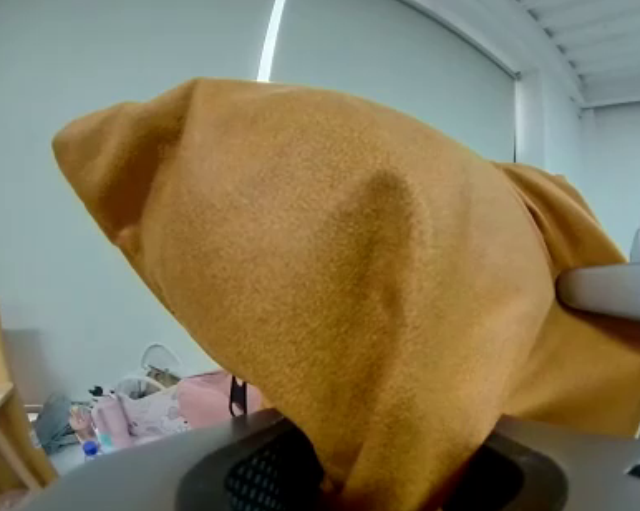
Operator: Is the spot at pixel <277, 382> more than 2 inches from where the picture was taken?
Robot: yes
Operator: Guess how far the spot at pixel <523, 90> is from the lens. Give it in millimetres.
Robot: Looks like 1375 millimetres.
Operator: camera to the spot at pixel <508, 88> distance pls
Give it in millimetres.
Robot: The spot at pixel <508, 88> sits about 1385 millimetres away.
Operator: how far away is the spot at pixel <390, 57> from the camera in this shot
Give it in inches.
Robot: Around 41.2 inches.
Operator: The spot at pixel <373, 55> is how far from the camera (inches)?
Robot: About 40.1 inches from the camera.
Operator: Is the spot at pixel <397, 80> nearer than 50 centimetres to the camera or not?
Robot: no
